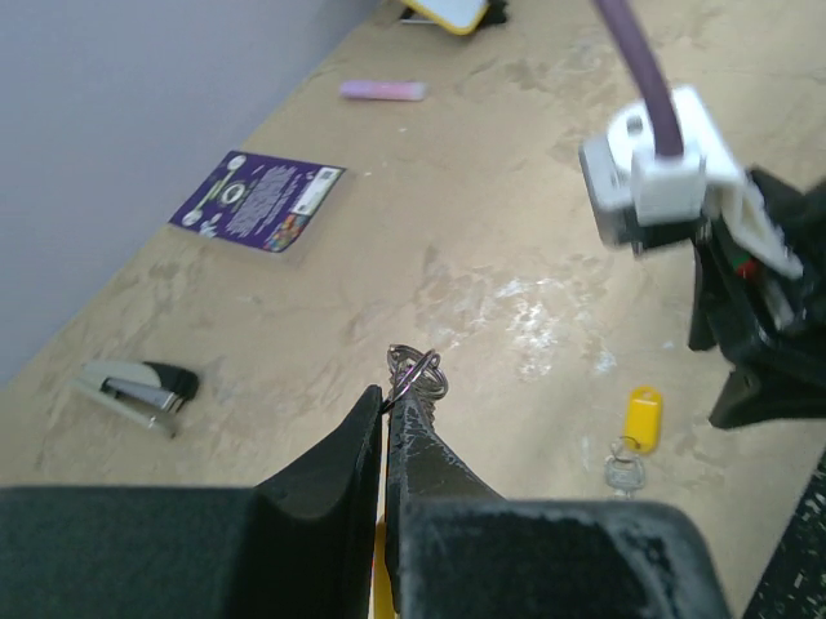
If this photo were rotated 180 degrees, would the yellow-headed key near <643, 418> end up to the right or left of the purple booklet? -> left
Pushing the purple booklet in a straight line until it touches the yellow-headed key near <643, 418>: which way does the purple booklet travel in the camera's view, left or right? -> right
